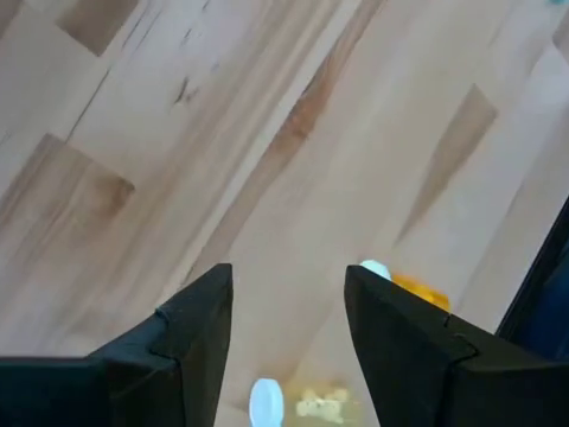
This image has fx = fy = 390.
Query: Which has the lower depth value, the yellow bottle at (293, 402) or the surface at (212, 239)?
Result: surface at (212, 239)
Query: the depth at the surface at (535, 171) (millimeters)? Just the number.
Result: 291
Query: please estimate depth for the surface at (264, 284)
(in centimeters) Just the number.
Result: 21.2
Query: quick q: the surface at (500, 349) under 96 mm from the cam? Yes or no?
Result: yes
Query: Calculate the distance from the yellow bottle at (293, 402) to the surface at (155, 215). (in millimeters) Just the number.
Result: 139
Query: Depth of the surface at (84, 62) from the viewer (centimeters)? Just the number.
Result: 16.3
